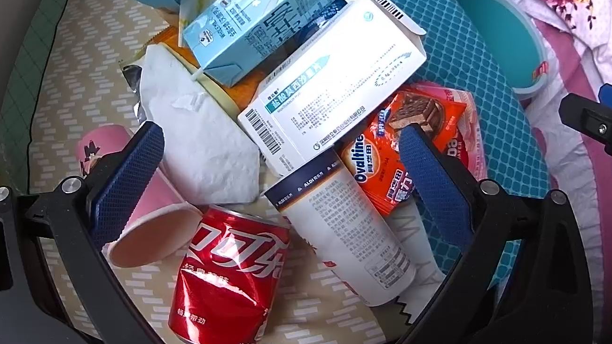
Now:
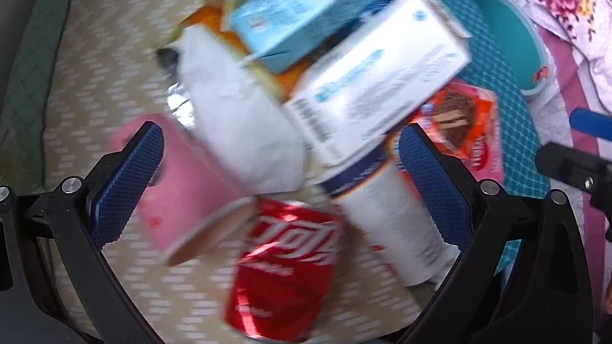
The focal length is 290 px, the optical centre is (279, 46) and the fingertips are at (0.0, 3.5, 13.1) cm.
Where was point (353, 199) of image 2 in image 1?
[296, 211]
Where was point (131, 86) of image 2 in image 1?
[103, 102]
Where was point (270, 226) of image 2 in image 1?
[207, 234]
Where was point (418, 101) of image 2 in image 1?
[372, 106]
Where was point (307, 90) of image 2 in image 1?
[257, 100]
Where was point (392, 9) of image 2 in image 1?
[342, 12]
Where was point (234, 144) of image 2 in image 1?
[186, 156]
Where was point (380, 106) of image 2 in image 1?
[332, 114]
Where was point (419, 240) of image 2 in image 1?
[375, 258]
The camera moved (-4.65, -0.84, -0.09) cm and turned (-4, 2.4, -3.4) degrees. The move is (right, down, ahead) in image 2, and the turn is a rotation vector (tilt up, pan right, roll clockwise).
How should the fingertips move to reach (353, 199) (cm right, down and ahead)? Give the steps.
Same point in image 1: (296, 211)
Lens distortion: too large to triangulate
Depth by eye ≈ 15.5 cm
Right of the camera ≈ 4.5 cm
Down from the camera ≈ 9.3 cm
From the fingertips = (right, down, depth) − fingertips = (4.5, 9.3, 15.5) − (0.0, 3.5, 13.1) = (4.5, 5.8, 2.4) cm
Is that point where the fingertips would close? no
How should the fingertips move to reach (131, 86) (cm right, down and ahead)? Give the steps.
Same point in image 1: (103, 102)
Lens distortion: too large to triangulate
Depth by eye ≈ 23.0 cm
Right of the camera ≈ -13.0 cm
Down from the camera ≈ 3.5 cm
From the fingertips = (right, down, depth) − fingertips = (-13.0, 3.5, 23.0) − (0.0, 3.5, 13.1) = (-13.0, 0.0, 9.9) cm
Is that point where the fingertips would close? no
